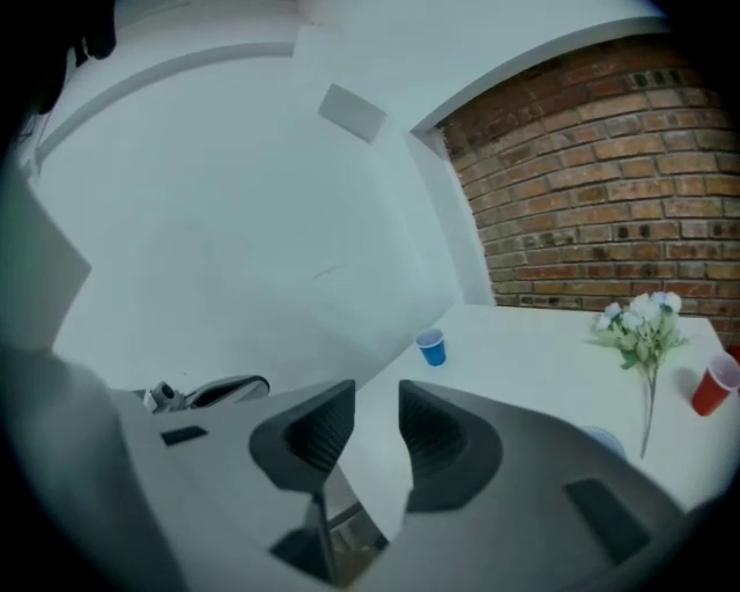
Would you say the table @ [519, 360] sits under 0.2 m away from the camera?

No.

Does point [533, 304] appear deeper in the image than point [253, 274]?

Yes.

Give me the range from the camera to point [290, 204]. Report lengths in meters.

0.437

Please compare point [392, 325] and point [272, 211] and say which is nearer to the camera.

point [272, 211]

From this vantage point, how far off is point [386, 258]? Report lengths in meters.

0.606

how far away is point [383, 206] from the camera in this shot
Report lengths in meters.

0.600

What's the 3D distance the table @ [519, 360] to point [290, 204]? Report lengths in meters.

0.700

